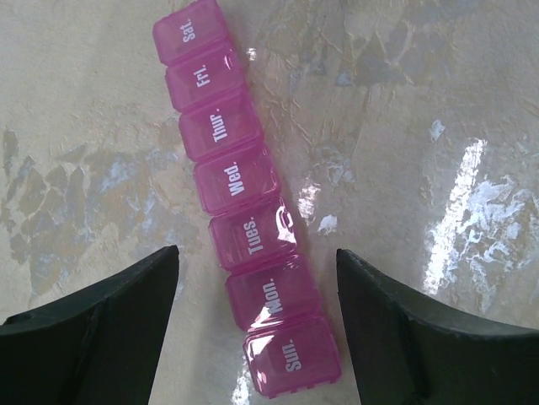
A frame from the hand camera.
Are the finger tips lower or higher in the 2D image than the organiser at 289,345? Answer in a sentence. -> The finger tips are higher in the 2D image.
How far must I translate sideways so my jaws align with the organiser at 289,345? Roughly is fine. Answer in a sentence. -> To line the gripper up with the organiser at 289,345, it needs to move 14 mm to the right.
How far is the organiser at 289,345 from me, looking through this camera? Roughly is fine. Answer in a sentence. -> The camera sees the organiser at 289,345 at a depth of 143 mm.
